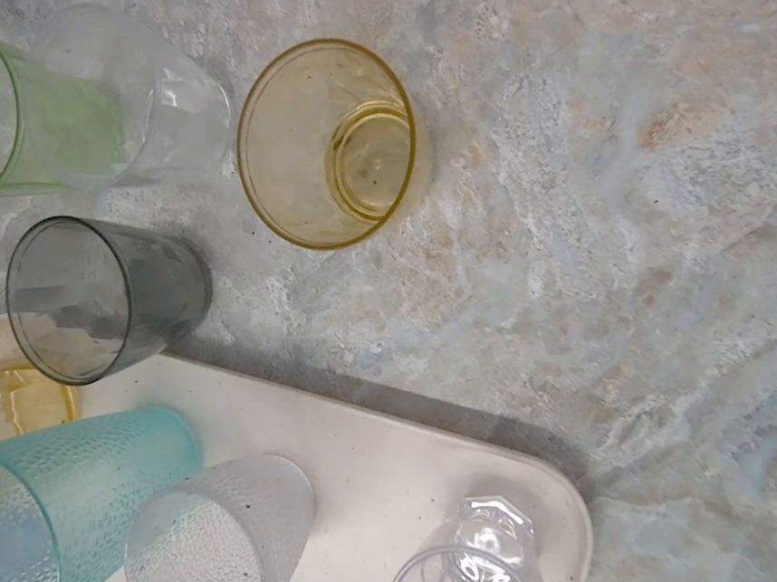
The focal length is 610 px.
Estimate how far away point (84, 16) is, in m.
0.347
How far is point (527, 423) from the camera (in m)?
0.301
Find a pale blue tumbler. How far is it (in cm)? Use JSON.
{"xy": [31, 503], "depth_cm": 25.0}
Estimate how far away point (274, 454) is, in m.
0.347
